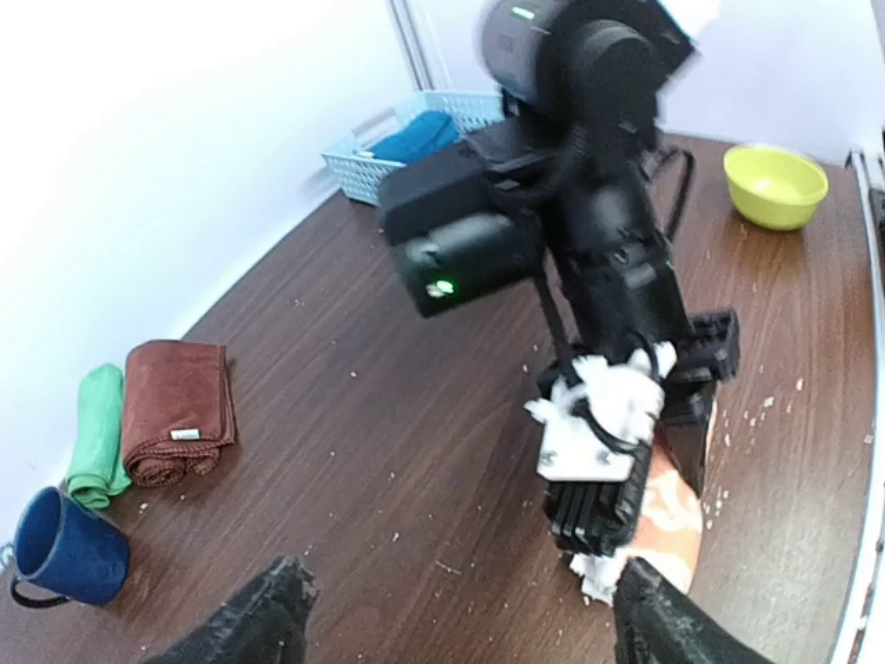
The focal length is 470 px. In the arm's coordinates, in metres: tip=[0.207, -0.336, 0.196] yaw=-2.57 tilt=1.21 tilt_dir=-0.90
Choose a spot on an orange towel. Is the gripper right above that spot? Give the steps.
Orange towel: at (675, 516)
Where the gripper would land: (543, 659)
Error right in the picture ≈ 0.078 m
Error up in the picture ≈ 0.057 m
Picture right, in the arm's axes = (cos(yaw), sin(yaw)) = (cos(-2.57), sin(-2.57)) = (-0.841, -0.541)
Picture up, in the arm's axes = (-sin(yaw), cos(yaw)) = (0.541, -0.841)
Move = error right · picture right + error up · picture up = 0.078 · (-0.841, -0.541) + 0.057 · (0.541, -0.841) = (-0.035, -0.090) m
New position = tip + move = (0.207, -0.336) + (-0.035, -0.090) = (0.172, -0.426) m
Distance to move = √((-0.035)² + (-0.090)²) = 0.097 m
Lined up (within 0.02 m)? 0.097 ≥ 0.02, so no
